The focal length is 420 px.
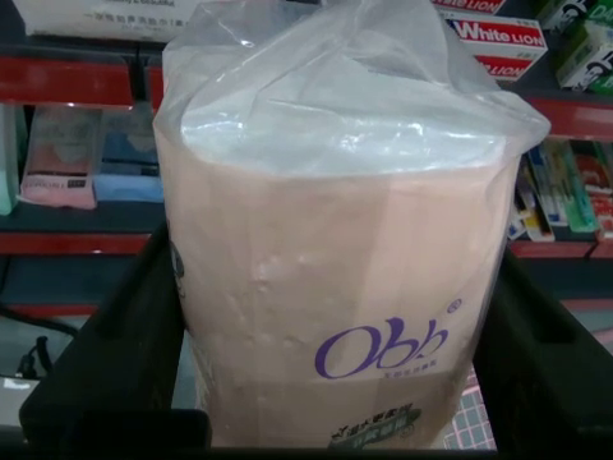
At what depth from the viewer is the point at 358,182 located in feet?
0.23

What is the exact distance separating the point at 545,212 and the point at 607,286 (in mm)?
475

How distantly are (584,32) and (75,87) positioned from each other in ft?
1.57

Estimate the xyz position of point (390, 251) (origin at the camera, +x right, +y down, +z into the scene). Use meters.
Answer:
(0.014, 0.004, 0.076)

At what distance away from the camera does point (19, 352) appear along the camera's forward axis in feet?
3.37

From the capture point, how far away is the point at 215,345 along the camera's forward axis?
9.0 centimetres

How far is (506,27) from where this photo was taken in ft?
1.31

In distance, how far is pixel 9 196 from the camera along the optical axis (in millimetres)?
662

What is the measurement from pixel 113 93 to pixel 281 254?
353 millimetres

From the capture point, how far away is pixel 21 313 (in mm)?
1018

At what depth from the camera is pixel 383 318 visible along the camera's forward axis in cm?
8.3

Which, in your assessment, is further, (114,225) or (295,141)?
(114,225)

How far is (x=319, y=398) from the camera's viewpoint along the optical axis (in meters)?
0.09

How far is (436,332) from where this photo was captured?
8.9cm

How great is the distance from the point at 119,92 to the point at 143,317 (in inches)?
13.26

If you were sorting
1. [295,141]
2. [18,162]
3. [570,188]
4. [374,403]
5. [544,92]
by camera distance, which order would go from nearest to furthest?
[295,141] → [374,403] → [544,92] → [18,162] → [570,188]

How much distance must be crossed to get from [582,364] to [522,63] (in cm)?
41.6

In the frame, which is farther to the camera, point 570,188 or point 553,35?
point 570,188

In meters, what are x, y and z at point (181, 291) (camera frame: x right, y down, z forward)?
(-0.028, 0.014, 0.092)

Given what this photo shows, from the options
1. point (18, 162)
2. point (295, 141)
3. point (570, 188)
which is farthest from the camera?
point (570, 188)

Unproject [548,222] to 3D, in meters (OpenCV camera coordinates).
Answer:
(0.517, -0.015, 0.941)

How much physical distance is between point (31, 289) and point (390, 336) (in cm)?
118.3

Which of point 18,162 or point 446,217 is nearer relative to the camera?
point 446,217
